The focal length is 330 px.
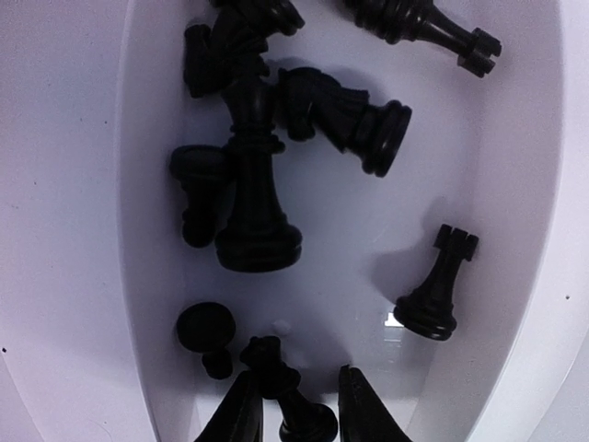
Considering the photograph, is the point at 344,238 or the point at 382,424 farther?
the point at 344,238

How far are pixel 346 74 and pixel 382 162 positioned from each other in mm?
25

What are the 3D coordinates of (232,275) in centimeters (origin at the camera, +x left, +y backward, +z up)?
(1.7, -8.5, -1.4)

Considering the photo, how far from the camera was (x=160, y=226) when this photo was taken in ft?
0.22

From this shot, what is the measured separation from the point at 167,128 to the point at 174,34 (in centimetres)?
2.2

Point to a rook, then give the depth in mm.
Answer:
[436, 290], 77 mm

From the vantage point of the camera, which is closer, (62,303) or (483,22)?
(483,22)

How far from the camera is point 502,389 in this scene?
98 millimetres

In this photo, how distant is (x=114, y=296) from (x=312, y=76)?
0.08 meters

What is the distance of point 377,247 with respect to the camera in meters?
0.08

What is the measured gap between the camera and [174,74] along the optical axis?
2.57 inches

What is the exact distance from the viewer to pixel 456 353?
0.08 metres

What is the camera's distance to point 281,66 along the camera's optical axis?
7.1cm

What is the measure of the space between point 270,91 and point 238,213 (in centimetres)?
2.7

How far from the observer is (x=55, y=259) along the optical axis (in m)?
0.09

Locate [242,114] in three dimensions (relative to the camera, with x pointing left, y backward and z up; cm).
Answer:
(1.1, -6.6, 2.3)

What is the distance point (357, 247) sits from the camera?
0.272 ft
